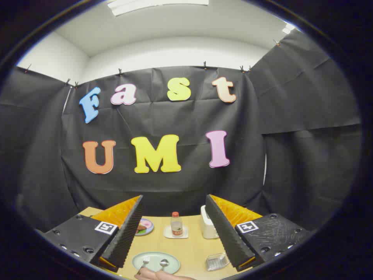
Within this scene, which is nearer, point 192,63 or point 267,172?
point 267,172

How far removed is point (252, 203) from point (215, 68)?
1474 millimetres

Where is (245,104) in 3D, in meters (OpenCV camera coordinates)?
(0.508, -0.351, 0.944)

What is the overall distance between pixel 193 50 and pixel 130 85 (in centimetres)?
85.8

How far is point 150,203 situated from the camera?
32.04 inches

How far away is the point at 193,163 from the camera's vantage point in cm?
89.1

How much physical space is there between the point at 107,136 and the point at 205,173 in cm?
82.7

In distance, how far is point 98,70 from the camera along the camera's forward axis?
976mm

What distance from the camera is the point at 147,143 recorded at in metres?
0.88

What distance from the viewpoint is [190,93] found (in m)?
0.96

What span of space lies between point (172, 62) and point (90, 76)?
39.75 inches

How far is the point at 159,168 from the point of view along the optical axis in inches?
34.36

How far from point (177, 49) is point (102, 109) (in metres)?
1.11

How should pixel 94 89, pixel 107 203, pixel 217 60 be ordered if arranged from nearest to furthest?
pixel 107 203 → pixel 94 89 → pixel 217 60

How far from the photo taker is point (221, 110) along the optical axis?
0.96 metres

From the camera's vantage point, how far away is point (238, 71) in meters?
0.99

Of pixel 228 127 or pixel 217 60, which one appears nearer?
pixel 228 127

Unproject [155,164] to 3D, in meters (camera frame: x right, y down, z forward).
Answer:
(-0.221, 0.197, 0.868)

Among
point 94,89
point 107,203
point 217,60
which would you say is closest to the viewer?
point 107,203

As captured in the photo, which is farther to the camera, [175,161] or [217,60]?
[217,60]

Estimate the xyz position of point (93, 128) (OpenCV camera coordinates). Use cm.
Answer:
(-78.7, -12.4, 85.7)

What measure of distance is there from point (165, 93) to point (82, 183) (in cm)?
116.1

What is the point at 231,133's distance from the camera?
36.02 inches
